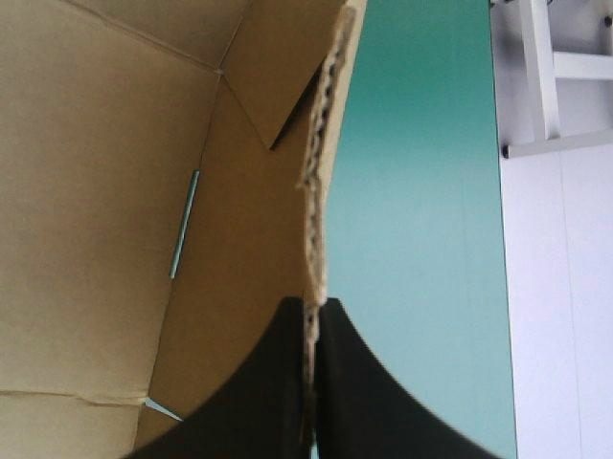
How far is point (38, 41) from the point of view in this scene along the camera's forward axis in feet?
0.725

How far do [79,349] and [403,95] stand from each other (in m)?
0.274

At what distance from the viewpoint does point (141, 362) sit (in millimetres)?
244

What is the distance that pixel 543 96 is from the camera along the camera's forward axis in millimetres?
1284

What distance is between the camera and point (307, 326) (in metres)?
0.103

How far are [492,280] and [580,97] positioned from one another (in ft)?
4.174

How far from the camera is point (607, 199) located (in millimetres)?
1520

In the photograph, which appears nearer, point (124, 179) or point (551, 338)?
point (124, 179)

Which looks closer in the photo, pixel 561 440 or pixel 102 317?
pixel 102 317

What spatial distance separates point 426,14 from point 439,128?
0.090 m

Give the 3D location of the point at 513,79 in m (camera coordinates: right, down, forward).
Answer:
(0.594, -0.364, 1.360)

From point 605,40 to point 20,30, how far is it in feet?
6.066

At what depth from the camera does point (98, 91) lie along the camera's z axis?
0.233 m

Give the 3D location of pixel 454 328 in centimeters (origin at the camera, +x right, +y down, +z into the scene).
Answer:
(12.1, 9.8, 38.5)

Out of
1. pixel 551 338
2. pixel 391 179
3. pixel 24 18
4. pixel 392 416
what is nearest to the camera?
pixel 392 416

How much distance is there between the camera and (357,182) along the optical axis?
33.4 cm

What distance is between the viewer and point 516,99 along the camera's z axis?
4.475ft
